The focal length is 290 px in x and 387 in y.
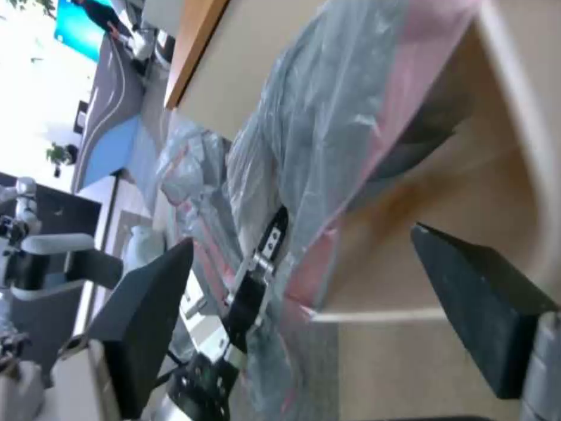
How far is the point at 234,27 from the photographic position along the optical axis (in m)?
0.367

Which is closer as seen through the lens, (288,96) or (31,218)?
(288,96)

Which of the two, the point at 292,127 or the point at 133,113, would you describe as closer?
the point at 292,127

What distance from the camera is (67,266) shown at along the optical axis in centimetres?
184.8

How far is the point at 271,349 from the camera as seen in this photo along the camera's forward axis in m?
0.741

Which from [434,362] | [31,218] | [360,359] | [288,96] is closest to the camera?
[288,96]

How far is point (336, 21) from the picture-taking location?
5.88 inches

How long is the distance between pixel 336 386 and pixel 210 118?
482 millimetres

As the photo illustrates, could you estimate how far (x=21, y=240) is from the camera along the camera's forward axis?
1.474 meters

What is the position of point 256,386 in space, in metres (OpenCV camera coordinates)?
(-0.063, 0.340, 0.744)

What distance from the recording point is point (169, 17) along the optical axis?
3.484 ft

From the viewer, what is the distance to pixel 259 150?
24.6 centimetres

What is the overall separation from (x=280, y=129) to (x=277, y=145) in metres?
0.012

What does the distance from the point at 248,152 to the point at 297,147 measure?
0.221ft

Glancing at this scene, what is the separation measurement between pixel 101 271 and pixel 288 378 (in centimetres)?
175.8

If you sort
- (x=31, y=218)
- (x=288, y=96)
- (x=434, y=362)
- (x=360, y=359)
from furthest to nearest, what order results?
1. (x=31, y=218)
2. (x=360, y=359)
3. (x=434, y=362)
4. (x=288, y=96)

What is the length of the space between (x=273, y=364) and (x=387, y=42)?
0.695m

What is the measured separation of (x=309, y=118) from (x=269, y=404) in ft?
2.189

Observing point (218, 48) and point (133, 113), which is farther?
point (133, 113)

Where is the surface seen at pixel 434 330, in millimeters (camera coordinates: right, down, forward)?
(259, 151, 484)

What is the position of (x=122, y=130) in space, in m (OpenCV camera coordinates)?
(-2.436, -0.926, 4.469)

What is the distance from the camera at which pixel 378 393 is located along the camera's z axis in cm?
54.1

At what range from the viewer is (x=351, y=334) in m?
0.615
